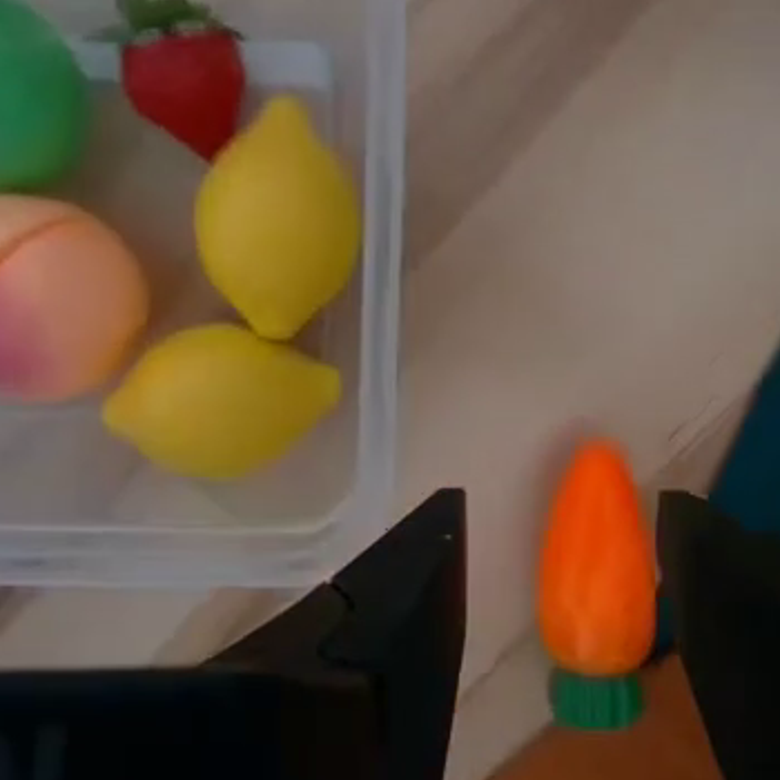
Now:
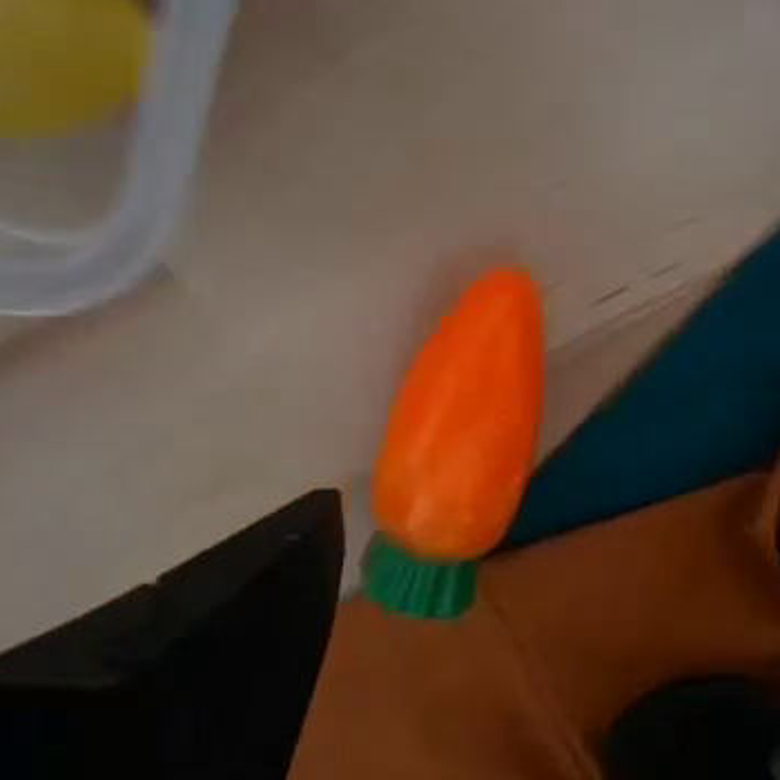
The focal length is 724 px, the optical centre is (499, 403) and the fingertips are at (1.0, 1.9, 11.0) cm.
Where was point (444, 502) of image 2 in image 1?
[600, 630]
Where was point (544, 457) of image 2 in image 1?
[662, 574]
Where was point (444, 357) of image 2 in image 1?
[569, 520]
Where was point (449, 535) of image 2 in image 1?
[611, 656]
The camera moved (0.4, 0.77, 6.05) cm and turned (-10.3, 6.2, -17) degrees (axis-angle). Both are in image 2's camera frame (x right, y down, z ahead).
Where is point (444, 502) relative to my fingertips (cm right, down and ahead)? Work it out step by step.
In image 1: (600, 630)
Lens distortion: small
Without the rotation = (600, 630) rotated by (10.3, -6.2, 17) degrees = (471, 501)
Shift in x = 471 − 444 = 27 px
Pixels from centre = 471 − 499 = -28 px
Depth = (focal length × move right − pixels from centre × move ahead) / shift = (724 × 0.4 − (-28) × 6.05) / 27 = (289.6 − (-169.4)) / 27 = 459 / 27 = 17.0 cm
Right of the camera = (x − centre x) × depth / focal length = (444 − 499) × 17.0 / 724 = -1.3 cm
Down from the camera = (y − centre y) × depth / focal length = (502 − 403) × 17.0 / 724 = 2.3 cm
From the fingertips = (right, down, depth) − fingertips = (-1.3, 2.3, 17.0) − (1.0, 1.9, 11.0) = (-2.3, 0.4, 6.0) cm
Would the fingertips close on that exact spot? no
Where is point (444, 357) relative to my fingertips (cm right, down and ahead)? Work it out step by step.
In image 1: (569, 520)
Lens distortion: small
Without the rotation = (569, 520) rotated by (10.3, -6.2, 17) degrees = (473, 394)
Shift in y = 394 − 357 = 37 px
Pixels from centre = 394 − 403 = -9 px
Depth = (focal length × move down − pixels from centre × move ahead) / shift = (724 × 0.77 − (-9) × 6.05) / 37 = (557.48 − (-54.45)) / 37 = 611.93 / 37 = 16.5 cm
Right of the camera = (x − centre x) × depth / focal length = (444 − 499) × 16.5 / 724 = -1.3 cm
Down from the camera = (y − centre y) × depth / focal length = (357 − 403) × 16.5 / 724 = -1.0 cm
From the fingertips = (right, down, depth) − fingertips = (-1.3, -1.0, 16.5) − (1.0, 1.9, 11.0) = (-2.3, -2.9, 5.5) cm
Would the fingertips close on that exact spot? no
